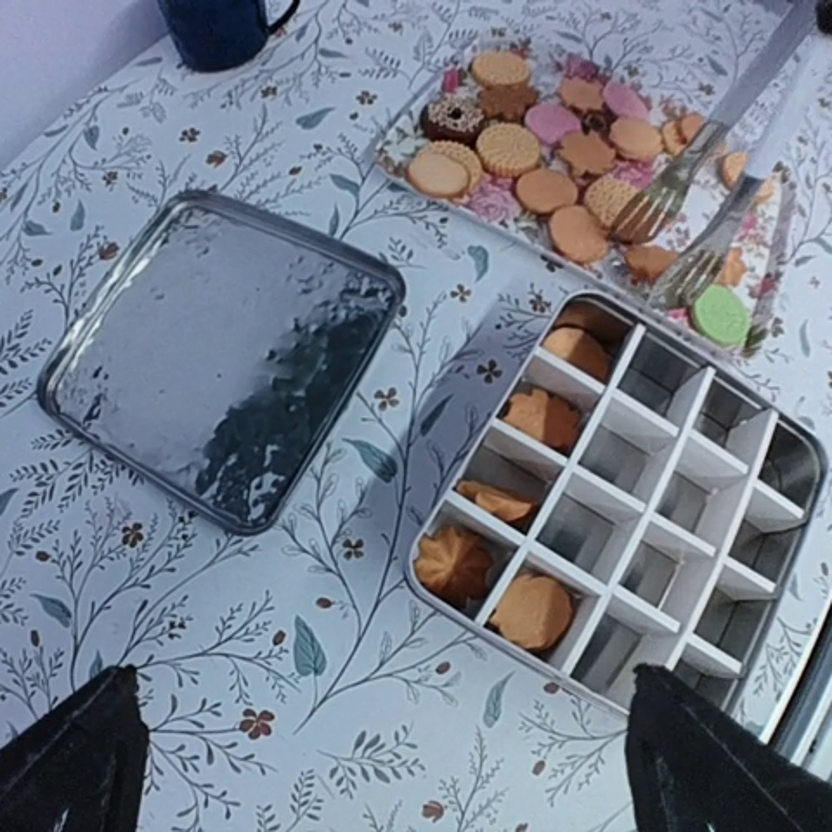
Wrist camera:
Is 'go left' good advice for getting the gripper to the orange cookie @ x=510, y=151, judging by the camera view? Answer: no
Quick one, camera's view: which side of the orange cookie is closer to the gripper, left or right? Answer: left
